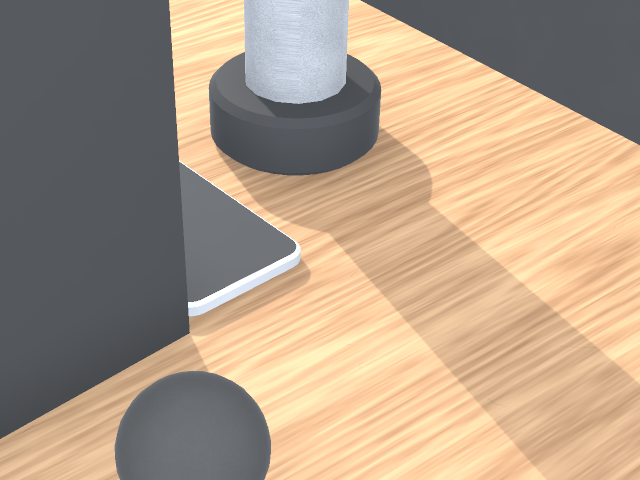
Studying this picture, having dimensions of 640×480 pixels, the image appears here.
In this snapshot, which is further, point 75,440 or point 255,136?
point 255,136

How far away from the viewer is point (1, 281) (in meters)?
0.392

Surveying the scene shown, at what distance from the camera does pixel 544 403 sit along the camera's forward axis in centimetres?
45.0

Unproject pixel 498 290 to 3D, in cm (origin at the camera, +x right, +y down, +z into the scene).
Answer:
(8.3, 2.4, 50.9)

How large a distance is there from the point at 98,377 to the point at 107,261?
0.056 meters

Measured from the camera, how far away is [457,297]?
505 mm

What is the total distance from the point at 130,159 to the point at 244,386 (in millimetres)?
109

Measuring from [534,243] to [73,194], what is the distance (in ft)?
0.798

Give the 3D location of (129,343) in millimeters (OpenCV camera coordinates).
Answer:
(-79, 43, 455)

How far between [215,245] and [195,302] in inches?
1.69

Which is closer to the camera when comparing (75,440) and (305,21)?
(75,440)

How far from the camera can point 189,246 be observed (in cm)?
51.8

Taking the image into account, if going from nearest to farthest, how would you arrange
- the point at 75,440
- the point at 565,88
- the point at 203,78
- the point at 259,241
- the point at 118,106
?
the point at 118,106, the point at 75,440, the point at 259,241, the point at 203,78, the point at 565,88

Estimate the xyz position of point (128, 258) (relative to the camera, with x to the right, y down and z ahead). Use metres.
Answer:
(-0.076, 0.007, 0.432)

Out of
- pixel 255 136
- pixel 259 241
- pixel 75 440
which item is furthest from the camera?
pixel 255 136

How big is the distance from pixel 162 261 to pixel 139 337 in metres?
0.036

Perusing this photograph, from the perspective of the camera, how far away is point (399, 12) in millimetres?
876

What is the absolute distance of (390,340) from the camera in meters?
0.479

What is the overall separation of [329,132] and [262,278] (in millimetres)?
103

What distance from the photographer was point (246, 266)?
506 millimetres

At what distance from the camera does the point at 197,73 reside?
67.8cm

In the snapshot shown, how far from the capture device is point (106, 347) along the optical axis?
0.446 meters
